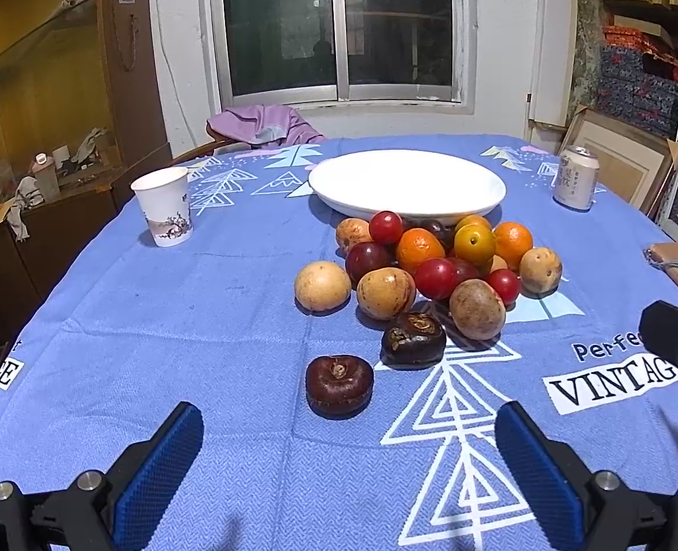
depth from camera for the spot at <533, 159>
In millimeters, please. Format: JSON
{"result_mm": 632}
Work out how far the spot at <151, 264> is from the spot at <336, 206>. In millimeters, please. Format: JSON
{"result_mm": 223}
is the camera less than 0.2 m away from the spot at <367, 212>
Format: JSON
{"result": false}
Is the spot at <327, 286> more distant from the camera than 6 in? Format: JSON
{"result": true}
